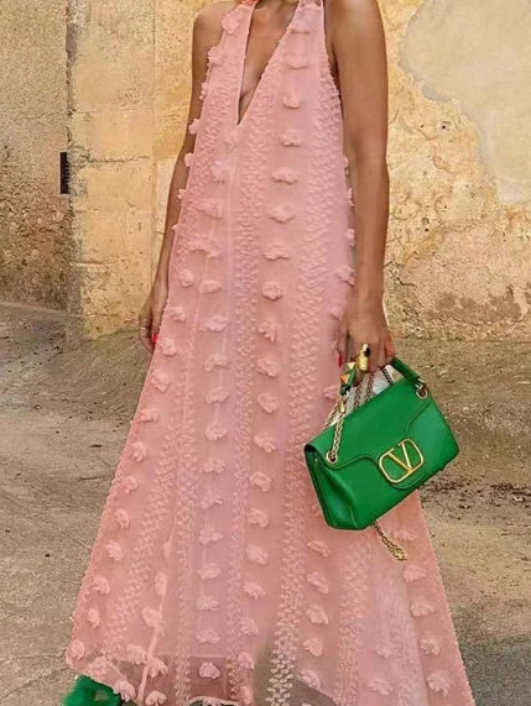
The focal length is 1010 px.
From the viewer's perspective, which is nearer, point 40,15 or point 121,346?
point 121,346

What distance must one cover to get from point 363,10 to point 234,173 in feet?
1.26

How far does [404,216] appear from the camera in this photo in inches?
190

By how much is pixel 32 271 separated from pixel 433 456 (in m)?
9.30

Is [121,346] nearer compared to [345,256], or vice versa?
[345,256]

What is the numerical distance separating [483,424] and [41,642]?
7.55 feet

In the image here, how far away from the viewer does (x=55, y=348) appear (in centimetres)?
707

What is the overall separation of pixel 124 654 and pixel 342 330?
781mm

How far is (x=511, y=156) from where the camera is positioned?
4.54 metres

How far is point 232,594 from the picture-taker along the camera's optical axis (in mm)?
1994

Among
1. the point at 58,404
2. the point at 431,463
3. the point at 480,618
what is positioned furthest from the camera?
the point at 58,404

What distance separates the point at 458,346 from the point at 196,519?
2935mm

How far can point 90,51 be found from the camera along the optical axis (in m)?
6.25

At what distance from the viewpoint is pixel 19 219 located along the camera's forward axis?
35.7 ft

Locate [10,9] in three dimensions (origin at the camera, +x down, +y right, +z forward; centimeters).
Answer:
(-377, -280, 1093)

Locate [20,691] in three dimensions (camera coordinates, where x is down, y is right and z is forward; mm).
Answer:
(746, -539, 2256)

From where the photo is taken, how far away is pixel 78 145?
6.35 metres

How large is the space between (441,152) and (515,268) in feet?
2.14

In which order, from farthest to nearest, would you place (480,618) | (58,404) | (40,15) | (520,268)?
1. (40,15)
2. (58,404)
3. (520,268)
4. (480,618)

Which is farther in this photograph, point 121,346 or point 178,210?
point 121,346

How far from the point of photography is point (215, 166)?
1934 mm

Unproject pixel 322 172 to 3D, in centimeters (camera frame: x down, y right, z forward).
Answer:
(-34, 11, 188)

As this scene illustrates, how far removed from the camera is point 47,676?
2.33 meters
